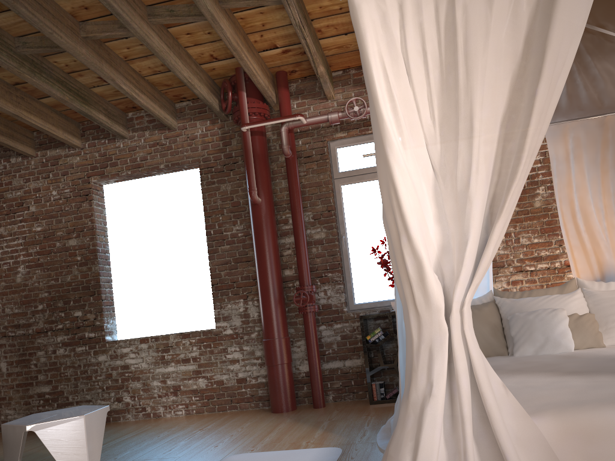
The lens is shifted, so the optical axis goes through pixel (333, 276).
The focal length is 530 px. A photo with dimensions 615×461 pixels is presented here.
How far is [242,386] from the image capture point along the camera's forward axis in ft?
18.2

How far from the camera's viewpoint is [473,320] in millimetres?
3633

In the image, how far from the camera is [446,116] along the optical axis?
1.82 meters

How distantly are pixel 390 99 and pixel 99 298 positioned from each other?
5002 millimetres

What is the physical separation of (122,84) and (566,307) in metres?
4.14

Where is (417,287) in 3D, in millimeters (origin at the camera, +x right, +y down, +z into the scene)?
(279, 37, 1774)

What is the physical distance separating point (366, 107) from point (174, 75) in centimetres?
193

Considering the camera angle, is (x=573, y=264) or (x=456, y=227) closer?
(x=456, y=227)

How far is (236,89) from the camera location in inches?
211

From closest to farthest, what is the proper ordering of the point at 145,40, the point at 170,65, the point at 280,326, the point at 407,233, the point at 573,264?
the point at 407,233 → the point at 573,264 → the point at 145,40 → the point at 170,65 → the point at 280,326

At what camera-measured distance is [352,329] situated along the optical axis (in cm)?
535

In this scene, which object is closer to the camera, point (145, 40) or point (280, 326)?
point (145, 40)

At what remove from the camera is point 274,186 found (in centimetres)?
556

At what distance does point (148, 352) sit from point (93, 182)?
2033 millimetres

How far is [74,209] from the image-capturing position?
5.97 m

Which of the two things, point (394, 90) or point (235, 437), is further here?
point (235, 437)

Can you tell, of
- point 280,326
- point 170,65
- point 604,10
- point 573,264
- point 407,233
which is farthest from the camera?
point 280,326

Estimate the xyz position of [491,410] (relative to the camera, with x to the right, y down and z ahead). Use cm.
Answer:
(51, 44, 171)

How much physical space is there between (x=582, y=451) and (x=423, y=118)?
1261 mm

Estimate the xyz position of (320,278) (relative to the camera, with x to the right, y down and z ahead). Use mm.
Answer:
(-138, 26, 5432)

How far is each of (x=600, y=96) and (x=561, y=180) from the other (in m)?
0.60

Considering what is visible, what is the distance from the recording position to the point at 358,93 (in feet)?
17.8

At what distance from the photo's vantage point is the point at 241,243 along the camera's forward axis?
18.4 ft
